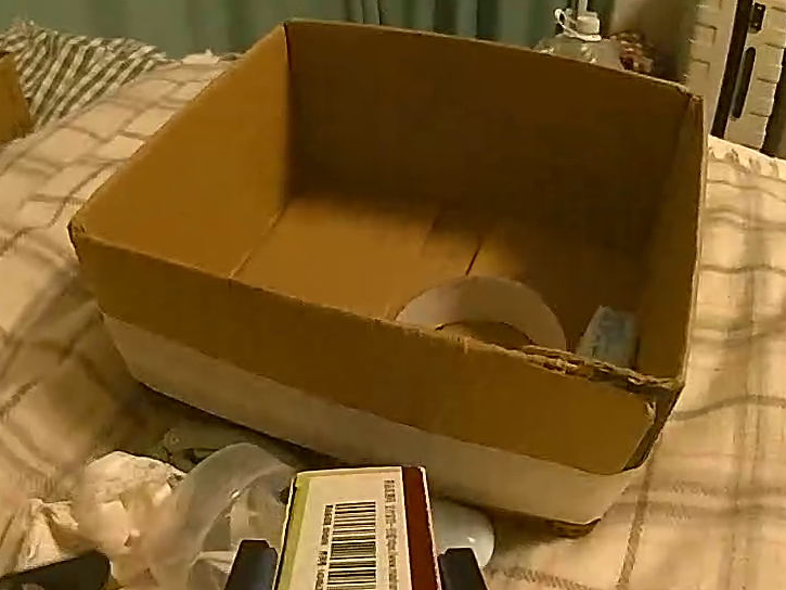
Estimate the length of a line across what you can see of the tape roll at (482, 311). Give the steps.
Real span ≈ 6.6 cm
Opposite edges: (419, 295), (559, 324)
Apparent span = √((559 - 419)² + (324 - 295)²) = 143 px
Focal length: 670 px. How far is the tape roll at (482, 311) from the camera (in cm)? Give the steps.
Distance = focal length · real span / apparent span = 670 · 6.6 / 143 = 30.9 cm
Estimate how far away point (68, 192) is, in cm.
37.8
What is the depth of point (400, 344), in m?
0.197
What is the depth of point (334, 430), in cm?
24.7
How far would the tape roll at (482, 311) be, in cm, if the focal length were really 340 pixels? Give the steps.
Distance = focal length · real span / apparent span = 340 · 6.6 / 143 = 15.7 cm
